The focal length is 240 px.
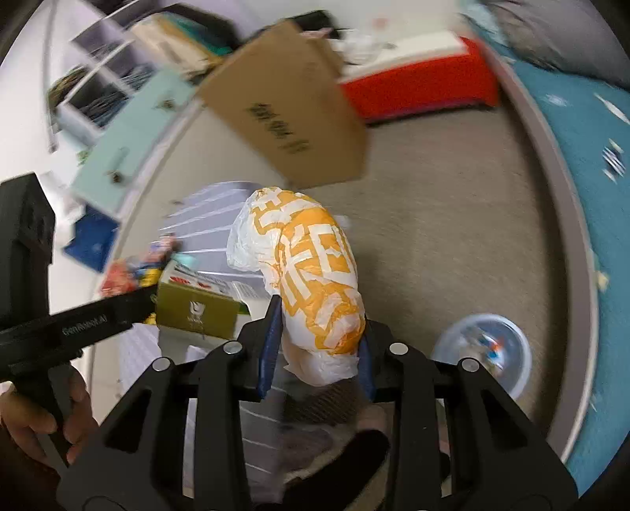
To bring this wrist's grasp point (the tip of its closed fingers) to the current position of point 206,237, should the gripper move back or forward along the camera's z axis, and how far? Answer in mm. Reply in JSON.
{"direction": "forward", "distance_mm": 214}

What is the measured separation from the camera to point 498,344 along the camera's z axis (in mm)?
536

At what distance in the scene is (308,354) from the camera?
0.299 feet

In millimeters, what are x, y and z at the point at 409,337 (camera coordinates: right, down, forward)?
(323, 329, 751)

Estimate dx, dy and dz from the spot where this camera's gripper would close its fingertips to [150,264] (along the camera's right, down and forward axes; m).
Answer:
(-0.286, 0.001, 0.217)

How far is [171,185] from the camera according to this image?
0.824m

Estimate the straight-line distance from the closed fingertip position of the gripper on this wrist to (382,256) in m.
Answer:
0.862

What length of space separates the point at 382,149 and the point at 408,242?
582 mm

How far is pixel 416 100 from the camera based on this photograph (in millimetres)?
1018

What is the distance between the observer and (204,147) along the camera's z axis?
944mm

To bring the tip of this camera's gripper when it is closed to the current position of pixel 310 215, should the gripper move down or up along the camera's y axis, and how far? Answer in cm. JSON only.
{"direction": "up", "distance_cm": 5.0}

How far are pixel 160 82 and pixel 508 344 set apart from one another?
165.3cm

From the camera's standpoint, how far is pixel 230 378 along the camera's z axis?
0.062 metres

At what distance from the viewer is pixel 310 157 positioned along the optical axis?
1.150 metres

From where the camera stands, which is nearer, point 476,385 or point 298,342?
point 476,385

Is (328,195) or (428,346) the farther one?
(328,195)

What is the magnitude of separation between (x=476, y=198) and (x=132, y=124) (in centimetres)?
146.2

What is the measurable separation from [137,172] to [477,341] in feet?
4.570

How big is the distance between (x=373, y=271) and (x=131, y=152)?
1123mm

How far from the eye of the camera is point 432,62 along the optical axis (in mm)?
794

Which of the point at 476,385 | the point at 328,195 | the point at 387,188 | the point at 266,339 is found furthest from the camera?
the point at 328,195

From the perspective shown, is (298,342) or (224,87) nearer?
(298,342)

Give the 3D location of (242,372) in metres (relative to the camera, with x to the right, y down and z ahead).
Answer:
(-0.023, 0.041, 0.066)

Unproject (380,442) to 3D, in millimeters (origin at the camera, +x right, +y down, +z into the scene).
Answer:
(203, 637, 553)

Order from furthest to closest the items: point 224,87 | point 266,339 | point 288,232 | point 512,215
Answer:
point 224,87 > point 512,215 > point 288,232 > point 266,339

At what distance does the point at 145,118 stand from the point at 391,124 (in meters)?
1.293

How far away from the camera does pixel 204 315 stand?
134 mm
